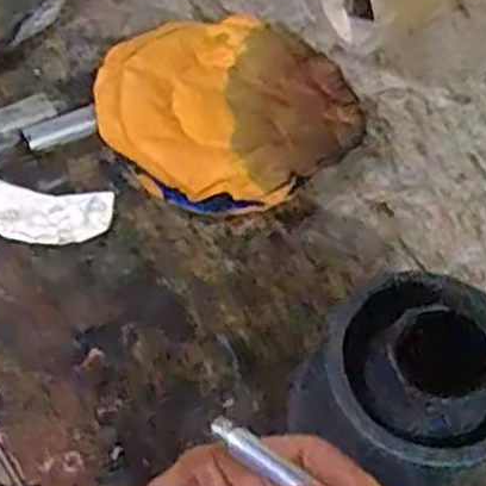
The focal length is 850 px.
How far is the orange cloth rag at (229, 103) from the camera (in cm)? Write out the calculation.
Endpoints: (94, 113), (363, 113)
Real size ≈ 18.2 cm
Size in the image = 363 - 94 = 269 px
Depth = focal length × real size / size in the image = 850 × 18.2 / 269 = 57.5 cm
